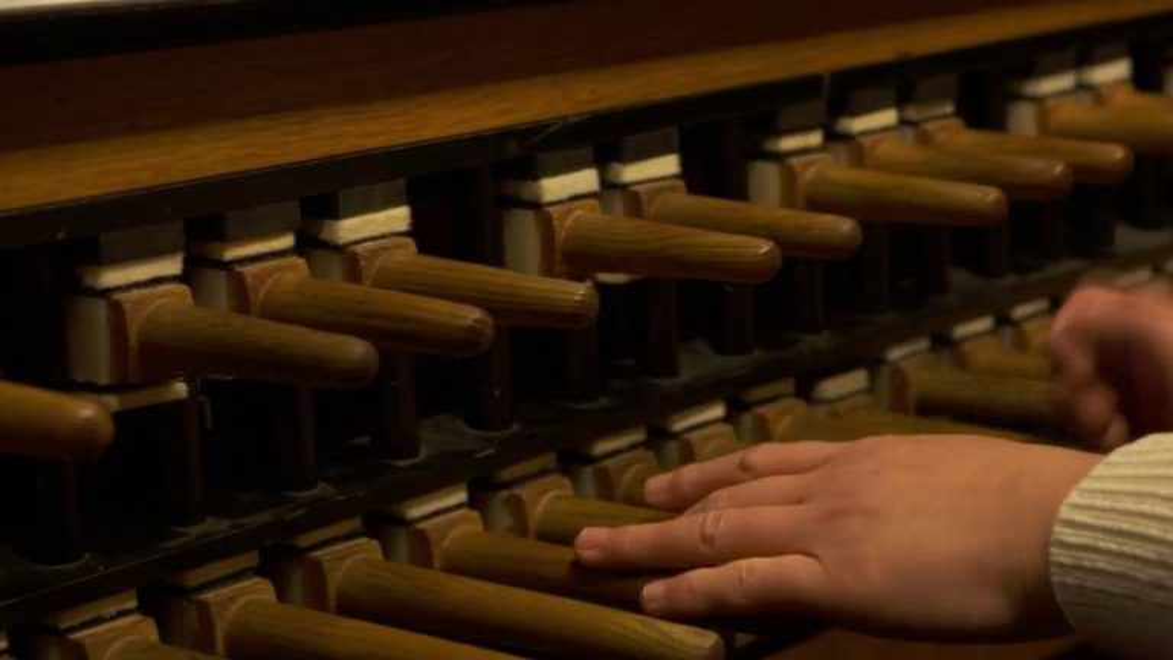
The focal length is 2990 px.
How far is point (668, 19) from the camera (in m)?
1.188
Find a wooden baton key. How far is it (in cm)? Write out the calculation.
Location: (310, 297)
Endpoints: (188, 245), (484, 349)
Span in the image = sqrt((484 - 188)**2 + (349 - 245)**2) = 314 px
Actual span ~ 11.0 cm
Depth = focal length * actual span / span in the image = 2990 * 11.0 / 314 = 104.7 cm
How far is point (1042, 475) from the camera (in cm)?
101.6
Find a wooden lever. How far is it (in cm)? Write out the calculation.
Location: (203, 342)
Endpoints: (69, 327), (378, 361)
Span in the image = sqrt((378 - 69)**2 + (361 - 327)**2) = 311 px
Actual span ~ 10.5 cm
Depth = focal length * actual span / span in the image = 2990 * 10.5 / 311 = 100.9 cm
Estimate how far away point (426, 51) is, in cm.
109.7
